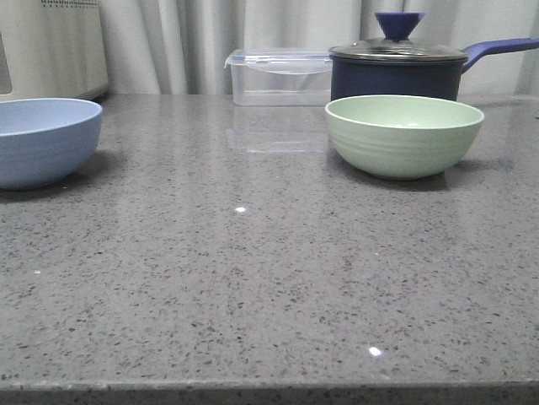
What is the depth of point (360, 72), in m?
0.489
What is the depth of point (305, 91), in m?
0.782
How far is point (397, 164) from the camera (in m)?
0.330
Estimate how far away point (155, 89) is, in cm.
74.9
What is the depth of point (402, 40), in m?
0.516
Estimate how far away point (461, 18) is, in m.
0.767
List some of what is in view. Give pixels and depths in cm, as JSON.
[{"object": "glass pot lid", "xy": [397, 26], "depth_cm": 50.4}, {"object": "grey curtain", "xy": [144, 38], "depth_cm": 72.1}]
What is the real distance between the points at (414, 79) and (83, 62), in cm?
45.1
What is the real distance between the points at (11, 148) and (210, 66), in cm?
51.0
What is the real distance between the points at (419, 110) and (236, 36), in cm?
50.3
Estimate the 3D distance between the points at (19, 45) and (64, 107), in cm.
14.4
